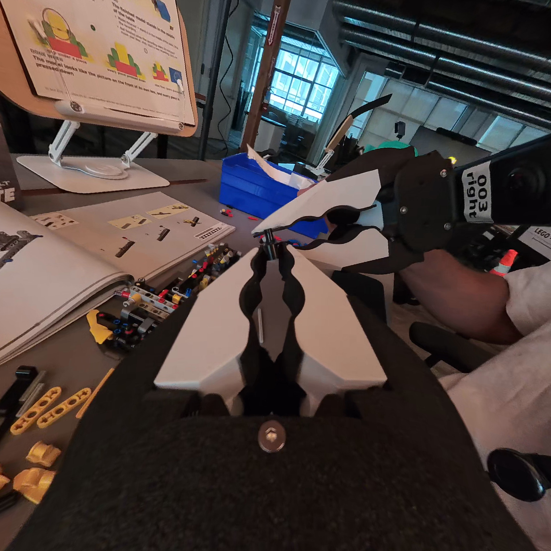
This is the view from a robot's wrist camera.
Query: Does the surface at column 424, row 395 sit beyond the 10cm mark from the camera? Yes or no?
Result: No
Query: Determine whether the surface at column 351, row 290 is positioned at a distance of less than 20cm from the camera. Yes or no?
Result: No
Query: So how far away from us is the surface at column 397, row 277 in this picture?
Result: 105.4cm
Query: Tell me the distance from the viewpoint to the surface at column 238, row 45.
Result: 463.6cm
